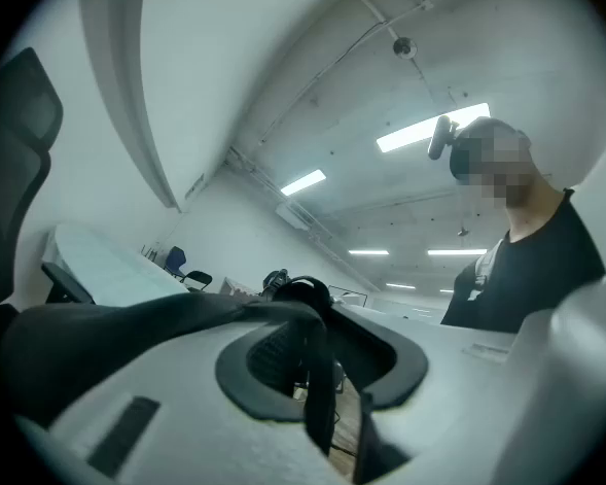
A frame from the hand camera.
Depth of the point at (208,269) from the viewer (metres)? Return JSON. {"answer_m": 3.25}
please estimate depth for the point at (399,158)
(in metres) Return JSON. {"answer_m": 2.04}
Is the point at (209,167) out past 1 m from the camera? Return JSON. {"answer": true}
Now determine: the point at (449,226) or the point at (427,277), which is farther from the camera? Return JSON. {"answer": "point at (427,277)"}
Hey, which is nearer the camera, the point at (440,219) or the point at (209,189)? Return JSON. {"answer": "point at (440,219)"}
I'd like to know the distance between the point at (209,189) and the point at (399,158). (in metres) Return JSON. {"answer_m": 4.03}
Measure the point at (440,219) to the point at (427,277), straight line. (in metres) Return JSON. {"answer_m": 3.50}
